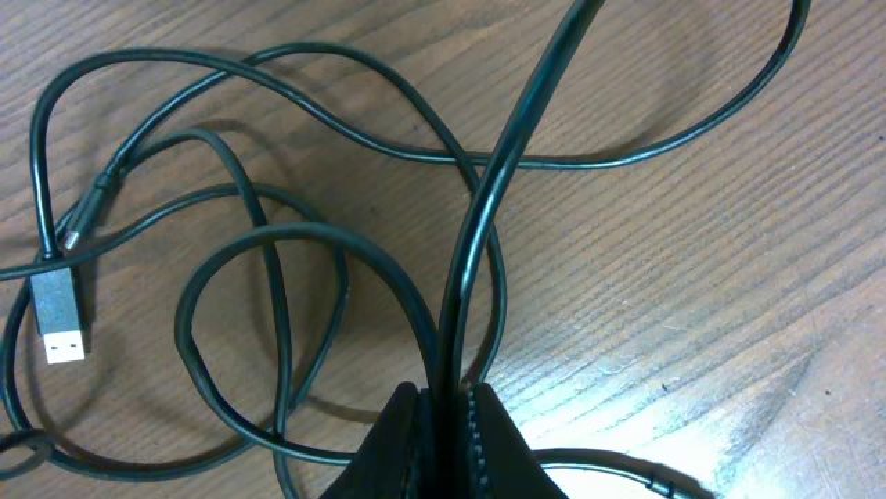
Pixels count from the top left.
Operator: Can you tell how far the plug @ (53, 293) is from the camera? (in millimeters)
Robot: Looks like 181 millimeters.
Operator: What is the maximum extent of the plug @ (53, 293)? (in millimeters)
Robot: around 37 millimeters
